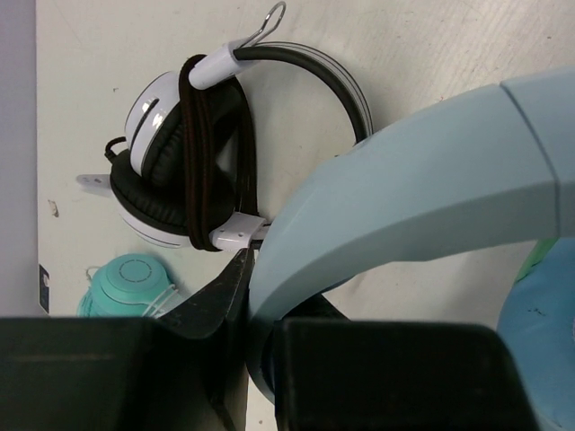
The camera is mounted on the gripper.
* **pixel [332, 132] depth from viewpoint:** 0.259 meters
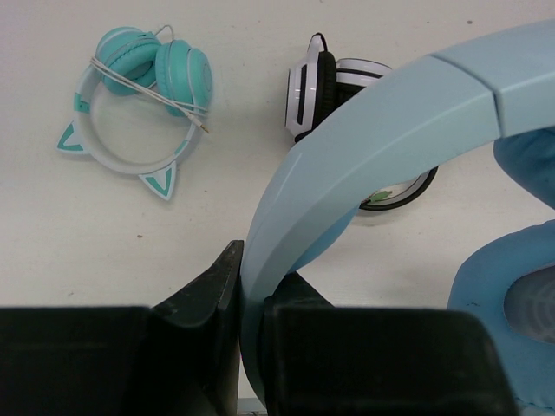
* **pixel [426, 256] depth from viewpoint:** 0.430 meters
